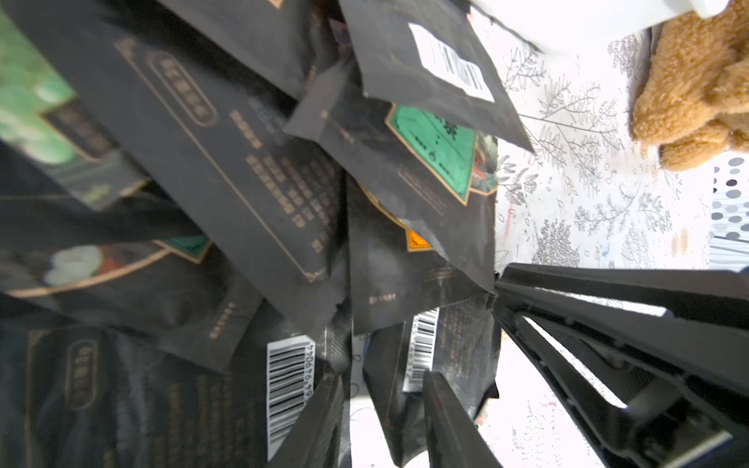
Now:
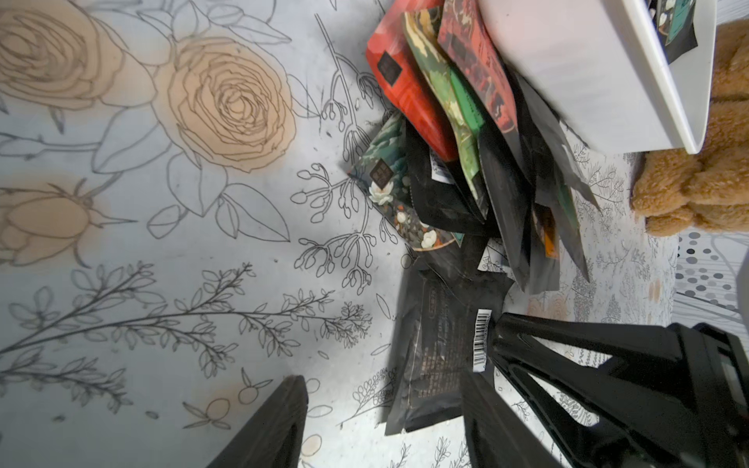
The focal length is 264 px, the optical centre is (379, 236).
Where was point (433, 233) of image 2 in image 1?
[89, 249]
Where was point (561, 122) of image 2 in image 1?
[474, 11]
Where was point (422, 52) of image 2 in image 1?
out of view
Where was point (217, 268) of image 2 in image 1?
out of view
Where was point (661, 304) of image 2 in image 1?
[692, 257]
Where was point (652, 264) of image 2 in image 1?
[674, 209]
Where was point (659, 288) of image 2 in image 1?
[687, 238]
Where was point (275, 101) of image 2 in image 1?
out of view
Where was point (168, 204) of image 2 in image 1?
out of view
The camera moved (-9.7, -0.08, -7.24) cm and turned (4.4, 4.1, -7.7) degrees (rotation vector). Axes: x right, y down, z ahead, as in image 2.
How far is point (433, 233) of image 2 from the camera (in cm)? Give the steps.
In image 1: (89, 249)
Lens distortion: small
With the camera's turn undone = (89, 249) rotated by (-4.4, -4.1, 7.7) degrees = (43, 227)
Parallax in x = 43 − 433 = -390 px
Pixels from centre = 43 − 379 = -336 px
Depth = (focal length × move right − pixels from centre × move ahead) / parallax = (264 × (-9.7) − (-336) × (-7.24)) / (-390) = (-2560.8 − 2432.64) / (-390) = -4993.44 / (-390) = 12.8 cm
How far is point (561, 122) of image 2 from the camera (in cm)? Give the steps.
In image 1: (474, 11)
Lens distortion: small, but non-square pixels can throw off triangulation
Depth ≈ 21.3 cm
